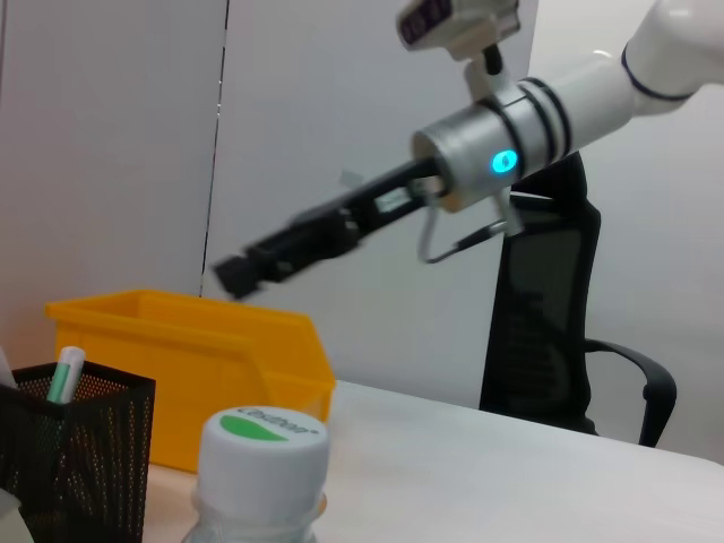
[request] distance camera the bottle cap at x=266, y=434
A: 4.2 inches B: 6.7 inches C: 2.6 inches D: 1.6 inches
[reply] B
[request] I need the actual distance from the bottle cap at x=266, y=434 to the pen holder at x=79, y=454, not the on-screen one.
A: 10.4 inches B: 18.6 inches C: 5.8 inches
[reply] A
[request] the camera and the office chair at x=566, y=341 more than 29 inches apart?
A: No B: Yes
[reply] B
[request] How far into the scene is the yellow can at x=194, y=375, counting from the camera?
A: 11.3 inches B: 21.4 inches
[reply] B
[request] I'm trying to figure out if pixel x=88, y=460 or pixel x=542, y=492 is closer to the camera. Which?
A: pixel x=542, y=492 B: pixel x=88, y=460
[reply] B
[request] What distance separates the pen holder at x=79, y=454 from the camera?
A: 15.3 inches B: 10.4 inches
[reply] A
